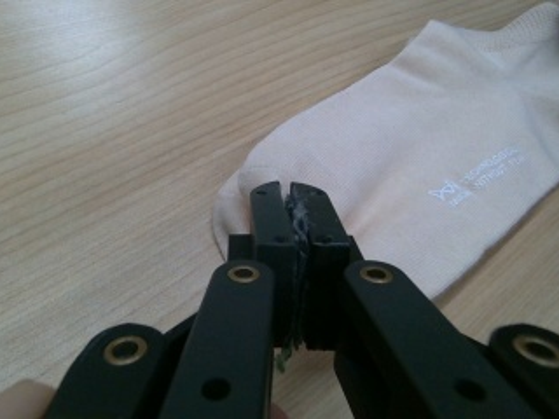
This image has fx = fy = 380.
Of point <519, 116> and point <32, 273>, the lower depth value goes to point <32, 273>.
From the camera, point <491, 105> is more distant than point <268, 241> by 9cm.
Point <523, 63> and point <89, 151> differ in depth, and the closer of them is point <89, 151>.
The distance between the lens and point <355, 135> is 14cm.
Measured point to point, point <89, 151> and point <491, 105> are 17cm apart.
